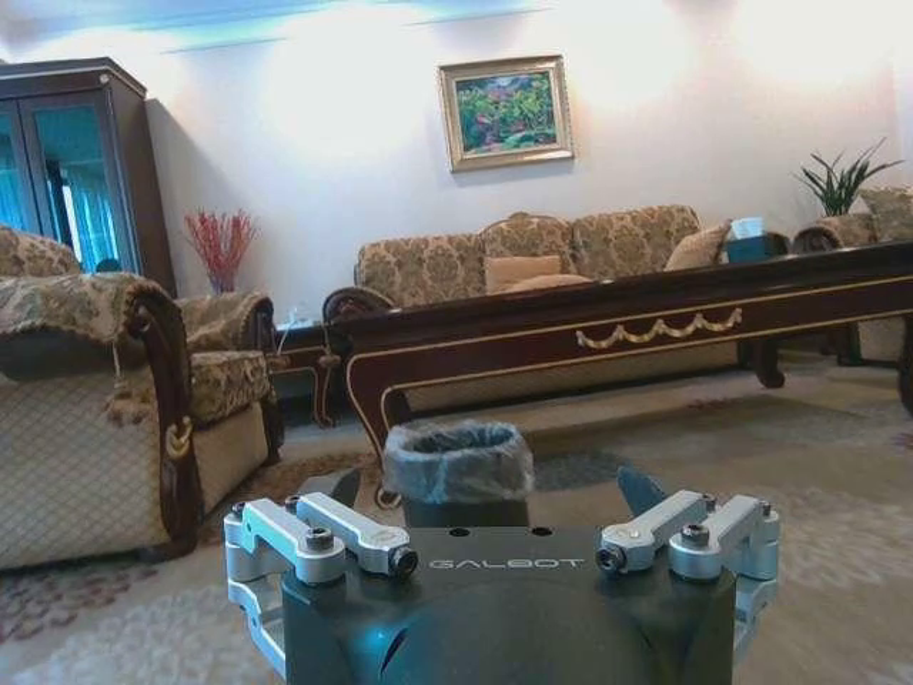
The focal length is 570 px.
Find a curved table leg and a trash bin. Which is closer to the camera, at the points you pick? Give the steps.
Curved table leg: pixel (765, 357), depth ≈ 228.6 cm
Trash bin: pixel (458, 474), depth ≈ 87.9 cm
Compare the depths: 87.9 < 228.6
Closer to the camera: trash bin
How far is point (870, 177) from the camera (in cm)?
366.2
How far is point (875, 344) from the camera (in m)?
2.37
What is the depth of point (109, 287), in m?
1.15
